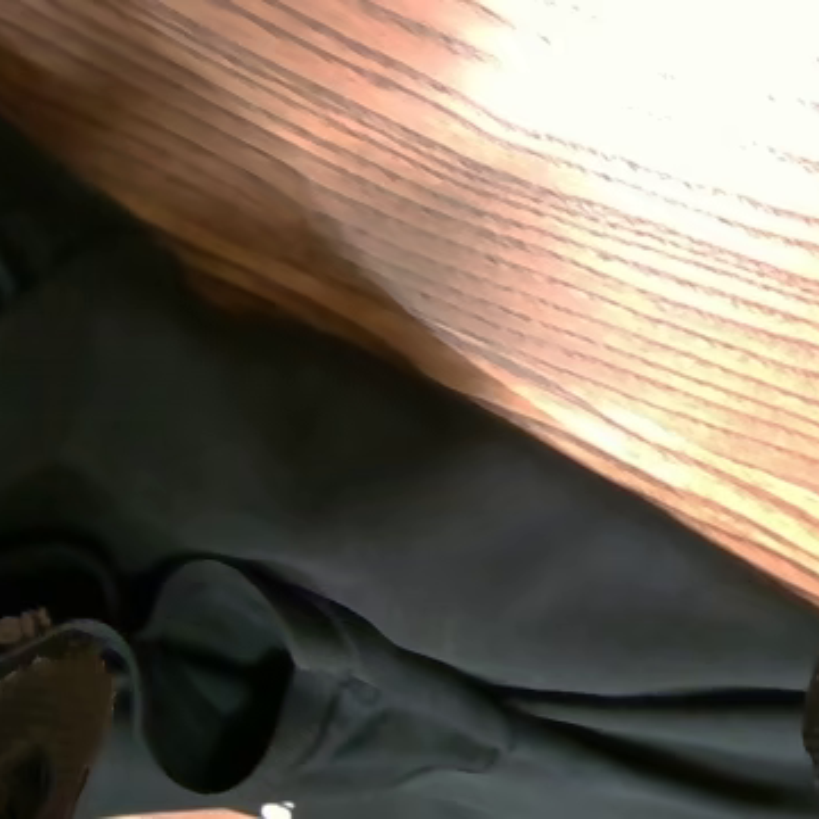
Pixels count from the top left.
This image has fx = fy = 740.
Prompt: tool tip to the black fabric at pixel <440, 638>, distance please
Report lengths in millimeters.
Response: Roughly 137mm.

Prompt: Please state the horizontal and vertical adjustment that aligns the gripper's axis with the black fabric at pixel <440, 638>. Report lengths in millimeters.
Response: 6mm left / 90mm down.

